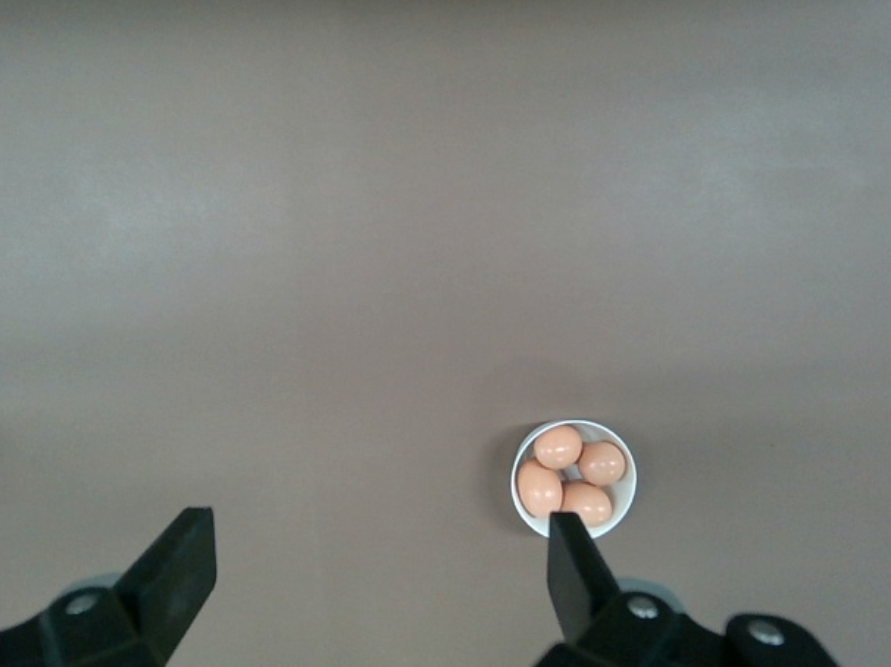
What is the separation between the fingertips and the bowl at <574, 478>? approx 431 millimeters
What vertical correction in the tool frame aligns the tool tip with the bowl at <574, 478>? down 142 millimeters
